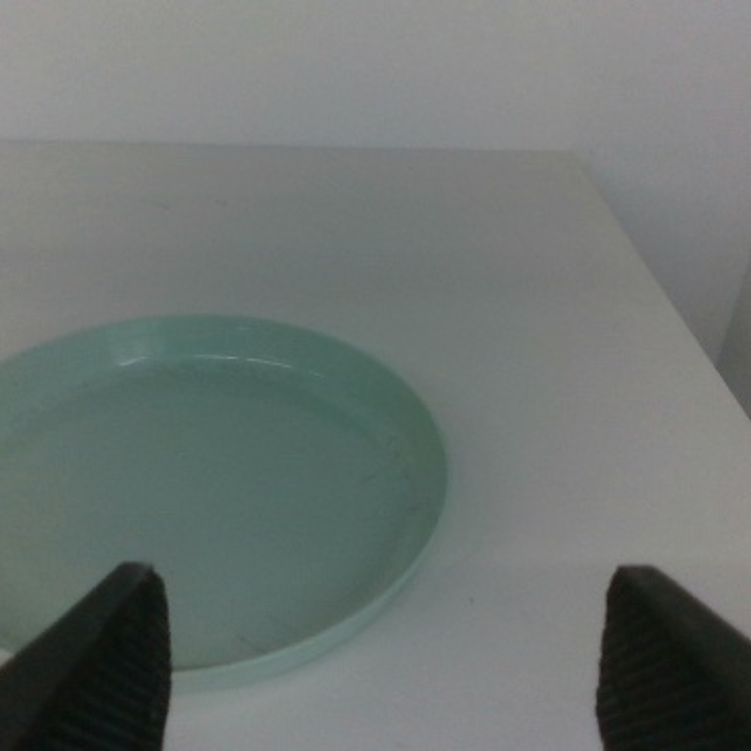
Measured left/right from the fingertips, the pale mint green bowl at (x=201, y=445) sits 6.0 centimetres to the left.
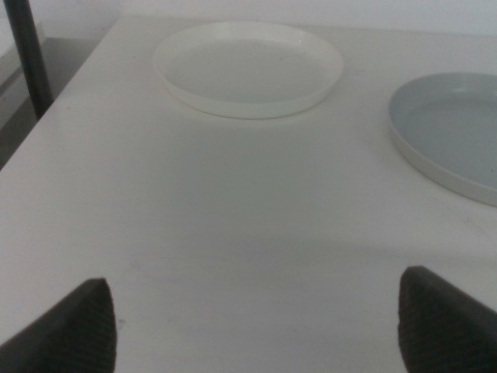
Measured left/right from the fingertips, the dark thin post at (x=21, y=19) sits 17.6 centimetres to the left.
